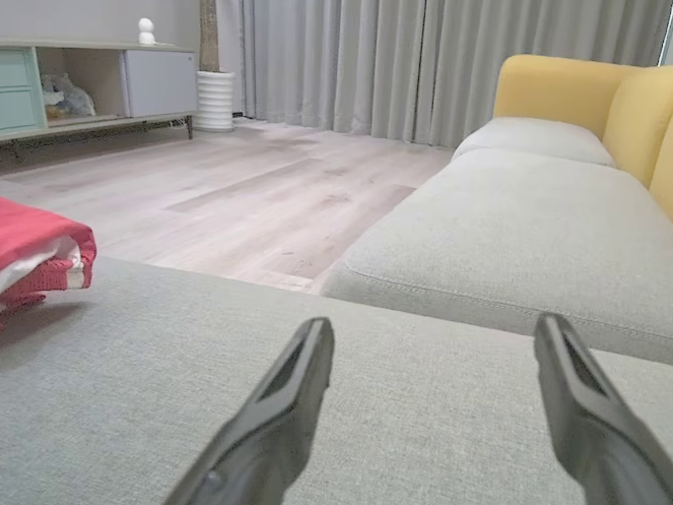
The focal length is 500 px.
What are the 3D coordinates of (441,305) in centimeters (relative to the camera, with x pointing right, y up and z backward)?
(12.7, -6.4, -59.7)

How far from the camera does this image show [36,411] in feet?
1.016

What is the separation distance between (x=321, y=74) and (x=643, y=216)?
10.754 ft

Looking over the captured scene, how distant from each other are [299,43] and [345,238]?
8.437ft

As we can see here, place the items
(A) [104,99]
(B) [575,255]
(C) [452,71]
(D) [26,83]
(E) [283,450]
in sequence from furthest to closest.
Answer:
(C) [452,71], (A) [104,99], (D) [26,83], (B) [575,255], (E) [283,450]

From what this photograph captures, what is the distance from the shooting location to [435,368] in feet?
1.171

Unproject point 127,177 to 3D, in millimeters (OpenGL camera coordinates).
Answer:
(-862, 309, -2310)

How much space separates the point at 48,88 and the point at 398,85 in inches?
83.25

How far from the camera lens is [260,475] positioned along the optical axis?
0.074 meters

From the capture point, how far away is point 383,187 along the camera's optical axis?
239.0 centimetres

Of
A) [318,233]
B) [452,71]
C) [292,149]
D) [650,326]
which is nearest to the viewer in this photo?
[650,326]

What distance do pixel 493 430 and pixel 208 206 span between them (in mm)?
1788

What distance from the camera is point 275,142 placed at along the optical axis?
3.311 metres

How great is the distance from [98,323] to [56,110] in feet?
8.172

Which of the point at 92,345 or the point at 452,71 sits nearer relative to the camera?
the point at 92,345

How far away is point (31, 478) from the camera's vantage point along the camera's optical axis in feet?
0.865

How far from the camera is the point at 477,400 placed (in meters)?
0.315

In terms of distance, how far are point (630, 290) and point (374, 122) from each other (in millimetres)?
3391

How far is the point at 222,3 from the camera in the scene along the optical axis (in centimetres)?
369.9

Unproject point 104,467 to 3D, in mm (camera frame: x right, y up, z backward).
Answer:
(-117, -110, -268)

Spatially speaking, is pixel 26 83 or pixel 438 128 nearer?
pixel 26 83

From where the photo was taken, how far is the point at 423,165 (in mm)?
2964

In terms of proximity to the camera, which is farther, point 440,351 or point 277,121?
point 277,121
